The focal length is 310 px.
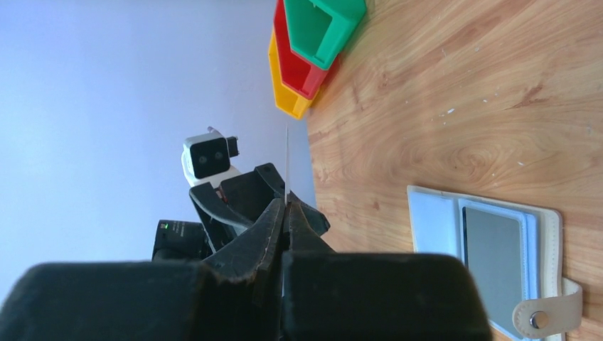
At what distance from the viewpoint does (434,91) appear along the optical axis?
28.4 cm

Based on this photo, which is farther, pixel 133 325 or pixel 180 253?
pixel 180 253

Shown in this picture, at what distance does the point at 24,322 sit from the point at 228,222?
23.1cm

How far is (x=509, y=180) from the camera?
0.216m

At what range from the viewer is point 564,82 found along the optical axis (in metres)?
0.174

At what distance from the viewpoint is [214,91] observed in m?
0.790

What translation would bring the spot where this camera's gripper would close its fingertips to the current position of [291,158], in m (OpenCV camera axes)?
(-0.011, -0.045, 0.660)

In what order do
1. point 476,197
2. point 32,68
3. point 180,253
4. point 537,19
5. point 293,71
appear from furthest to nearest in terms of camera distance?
point 32,68
point 293,71
point 180,253
point 476,197
point 537,19

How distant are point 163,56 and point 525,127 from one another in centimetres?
79.8

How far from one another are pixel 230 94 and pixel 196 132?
0.132 meters

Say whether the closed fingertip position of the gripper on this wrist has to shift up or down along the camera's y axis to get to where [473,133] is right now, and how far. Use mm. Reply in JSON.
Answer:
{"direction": "up", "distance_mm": 46}

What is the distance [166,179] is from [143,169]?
0.061 m

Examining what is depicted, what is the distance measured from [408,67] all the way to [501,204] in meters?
0.169

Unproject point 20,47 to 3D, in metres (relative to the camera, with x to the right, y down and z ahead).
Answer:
(-0.656, -0.286, 0.716)

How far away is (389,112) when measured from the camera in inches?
14.50

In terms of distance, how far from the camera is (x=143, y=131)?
0.754m

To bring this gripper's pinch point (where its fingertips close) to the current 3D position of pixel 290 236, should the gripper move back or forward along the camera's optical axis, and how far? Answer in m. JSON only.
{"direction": "back", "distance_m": 0.054}

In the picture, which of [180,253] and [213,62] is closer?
[180,253]

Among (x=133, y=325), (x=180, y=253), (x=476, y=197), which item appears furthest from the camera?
(x=180, y=253)

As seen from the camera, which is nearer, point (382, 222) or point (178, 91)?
point (382, 222)

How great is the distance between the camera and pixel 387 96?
36.9 cm

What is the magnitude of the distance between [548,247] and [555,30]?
130mm

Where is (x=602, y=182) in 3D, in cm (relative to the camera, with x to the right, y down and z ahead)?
(16.2, 0.7, 16.1)

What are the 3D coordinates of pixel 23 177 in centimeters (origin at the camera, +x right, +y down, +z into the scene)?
(-64.1, 2.1, 70.3)

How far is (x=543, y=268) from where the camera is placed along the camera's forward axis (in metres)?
0.191

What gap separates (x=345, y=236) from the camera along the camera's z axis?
0.582m

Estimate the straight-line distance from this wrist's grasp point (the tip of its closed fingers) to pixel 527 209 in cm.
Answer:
16.7
